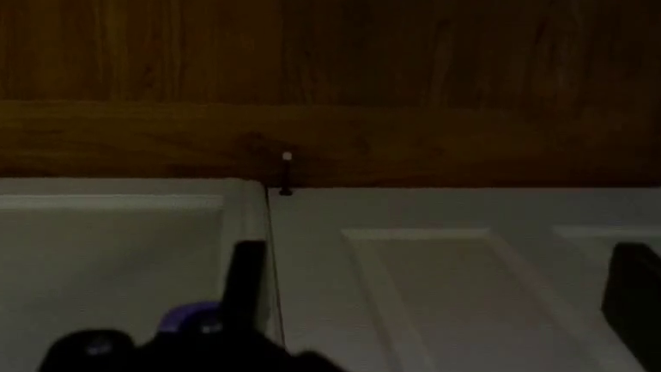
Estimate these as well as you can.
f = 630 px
(1) What's the camera's distance to point x=422, y=203?
Solution: About 1155 millimetres
(2) How far apart are the wooden floor at pixel x=113, y=58 and point x=218, y=67 in real space, point to point?
Solution: About 178 millimetres
(3) what is distance of point x=35, y=98 to the camera
Solution: About 1094 millimetres
(4) Depth estimate for the wooden floor at pixel x=113, y=58, please.
Solution: About 1093 millimetres
